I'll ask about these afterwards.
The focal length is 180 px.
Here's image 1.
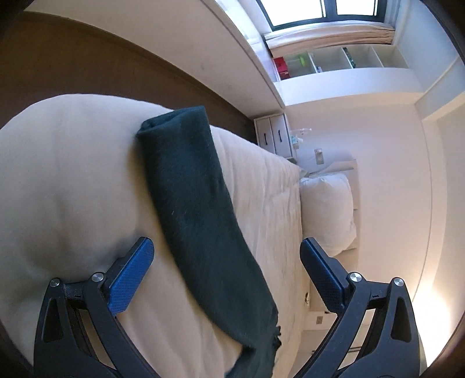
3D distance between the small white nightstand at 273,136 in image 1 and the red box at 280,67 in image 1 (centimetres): 97
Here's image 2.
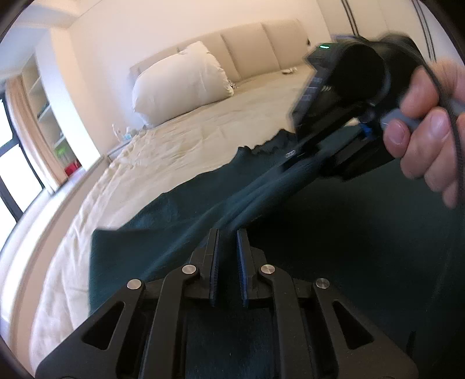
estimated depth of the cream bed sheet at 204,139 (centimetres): 53
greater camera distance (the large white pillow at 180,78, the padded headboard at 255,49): padded headboard
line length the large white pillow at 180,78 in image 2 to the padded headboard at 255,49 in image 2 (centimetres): 120
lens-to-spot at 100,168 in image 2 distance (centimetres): 151
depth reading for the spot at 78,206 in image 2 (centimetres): 112
